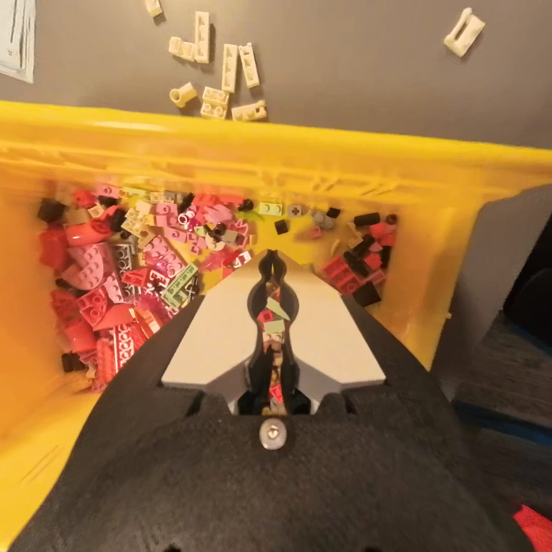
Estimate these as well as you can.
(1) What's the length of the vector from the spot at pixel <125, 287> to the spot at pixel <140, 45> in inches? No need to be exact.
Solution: 7in
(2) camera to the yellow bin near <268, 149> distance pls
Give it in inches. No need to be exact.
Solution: 3in
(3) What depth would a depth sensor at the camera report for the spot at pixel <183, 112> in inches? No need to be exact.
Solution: 6in
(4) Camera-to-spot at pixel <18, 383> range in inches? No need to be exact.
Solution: 7in
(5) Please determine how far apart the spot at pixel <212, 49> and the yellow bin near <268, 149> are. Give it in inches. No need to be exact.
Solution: 5in
